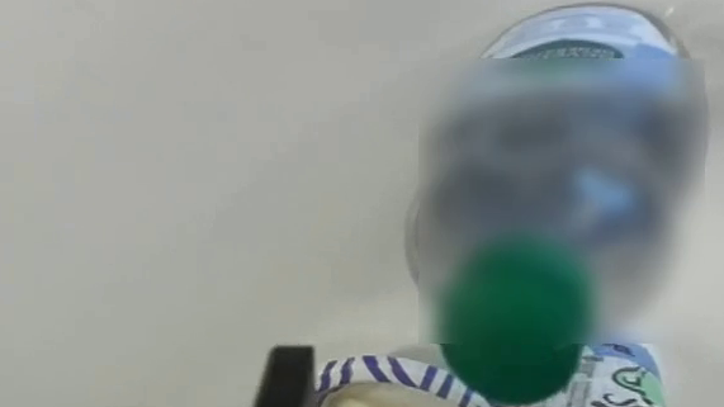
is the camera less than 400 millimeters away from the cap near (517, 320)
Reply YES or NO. YES
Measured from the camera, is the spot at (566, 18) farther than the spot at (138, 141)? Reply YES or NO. NO
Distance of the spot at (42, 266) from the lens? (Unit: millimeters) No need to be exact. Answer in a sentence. I'd say 481 millimeters.
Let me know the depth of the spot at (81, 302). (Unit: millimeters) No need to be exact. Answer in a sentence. I'd estimate 484 millimeters.
